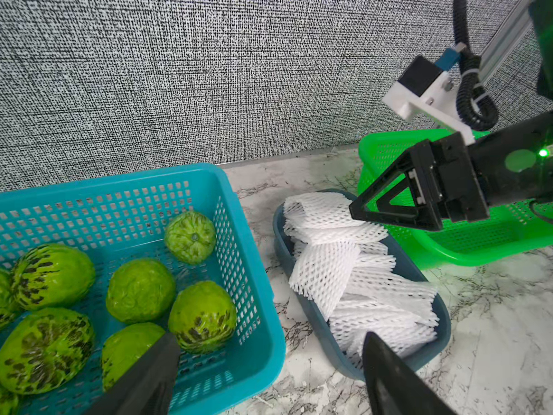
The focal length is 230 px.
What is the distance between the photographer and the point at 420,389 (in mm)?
66

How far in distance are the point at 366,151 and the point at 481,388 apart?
351mm

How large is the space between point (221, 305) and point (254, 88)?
35.2 centimetres

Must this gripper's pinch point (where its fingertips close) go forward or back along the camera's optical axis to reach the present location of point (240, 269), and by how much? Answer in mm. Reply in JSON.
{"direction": "forward", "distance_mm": 168}

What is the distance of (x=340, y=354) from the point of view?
0.803 ft

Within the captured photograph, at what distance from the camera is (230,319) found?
248 millimetres

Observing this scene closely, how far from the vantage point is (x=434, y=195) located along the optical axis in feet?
0.603

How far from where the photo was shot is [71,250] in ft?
0.844

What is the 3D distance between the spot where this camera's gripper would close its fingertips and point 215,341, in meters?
0.177

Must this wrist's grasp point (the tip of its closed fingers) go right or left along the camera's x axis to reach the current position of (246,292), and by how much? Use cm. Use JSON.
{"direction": "left", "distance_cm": 2.8}

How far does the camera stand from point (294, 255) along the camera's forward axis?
32.9 centimetres

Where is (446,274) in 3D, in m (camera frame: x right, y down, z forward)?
(0.288, 0.107, 0.408)

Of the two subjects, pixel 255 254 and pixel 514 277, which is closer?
pixel 255 254

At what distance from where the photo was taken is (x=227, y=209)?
290 millimetres

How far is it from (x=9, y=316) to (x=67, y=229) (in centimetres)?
9.9

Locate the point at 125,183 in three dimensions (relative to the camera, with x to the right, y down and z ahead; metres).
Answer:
(-0.190, -0.028, 0.282)

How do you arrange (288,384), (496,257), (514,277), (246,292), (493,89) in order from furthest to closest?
1. (493,89)
2. (514,277)
3. (496,257)
4. (288,384)
5. (246,292)

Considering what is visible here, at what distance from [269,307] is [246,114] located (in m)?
0.353

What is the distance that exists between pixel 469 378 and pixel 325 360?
0.195 m

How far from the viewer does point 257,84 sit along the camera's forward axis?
421mm

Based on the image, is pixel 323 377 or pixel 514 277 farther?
pixel 514 277

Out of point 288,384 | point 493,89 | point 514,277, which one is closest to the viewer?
point 288,384

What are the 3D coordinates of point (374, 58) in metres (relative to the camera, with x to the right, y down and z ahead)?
(0.198, -0.283, 0.489)

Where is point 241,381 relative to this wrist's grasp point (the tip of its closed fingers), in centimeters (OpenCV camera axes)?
(-2.4, 7.9, 8.9)

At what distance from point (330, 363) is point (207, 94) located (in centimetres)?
42.6

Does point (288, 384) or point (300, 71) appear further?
point (300, 71)

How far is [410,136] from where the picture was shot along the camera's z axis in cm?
48.2
